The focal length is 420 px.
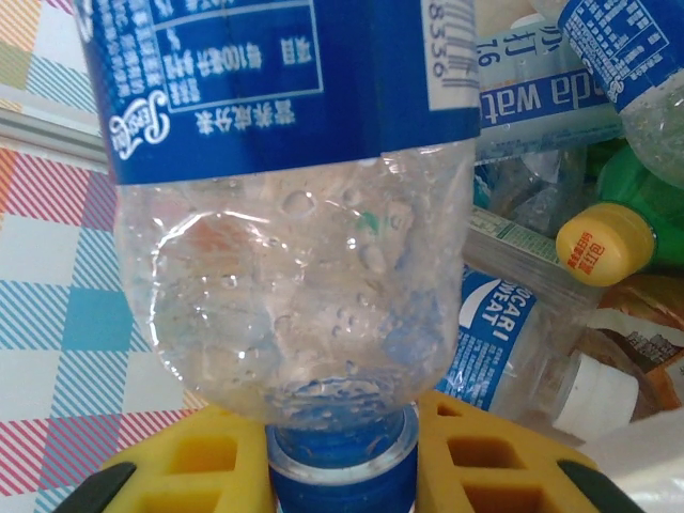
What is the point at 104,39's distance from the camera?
49mm

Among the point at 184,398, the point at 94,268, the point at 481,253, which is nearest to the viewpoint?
the point at 481,253

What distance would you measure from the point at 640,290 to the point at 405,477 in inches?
7.33

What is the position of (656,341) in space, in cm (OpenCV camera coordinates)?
(13.7, 3.6, 17.9)

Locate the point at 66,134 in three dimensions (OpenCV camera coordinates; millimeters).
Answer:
(-379, -174, 583)

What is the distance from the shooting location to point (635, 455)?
0.344 ft

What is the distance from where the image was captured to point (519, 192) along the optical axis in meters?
0.258

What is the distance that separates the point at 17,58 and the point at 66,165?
0.592 ft

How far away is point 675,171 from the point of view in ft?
0.481

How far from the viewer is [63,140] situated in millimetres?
583

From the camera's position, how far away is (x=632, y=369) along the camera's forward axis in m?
0.181

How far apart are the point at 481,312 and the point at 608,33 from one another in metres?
0.104

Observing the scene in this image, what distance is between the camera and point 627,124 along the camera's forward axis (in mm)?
150

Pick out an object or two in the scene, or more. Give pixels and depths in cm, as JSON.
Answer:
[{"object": "white cap", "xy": [599, 394], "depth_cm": 15.4}, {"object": "yellow cap", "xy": [603, 246], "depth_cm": 15.9}]

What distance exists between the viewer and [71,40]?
0.416m

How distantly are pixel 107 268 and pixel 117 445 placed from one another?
25.1cm

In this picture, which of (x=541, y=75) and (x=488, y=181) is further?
(x=488, y=181)

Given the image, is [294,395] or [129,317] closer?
[294,395]
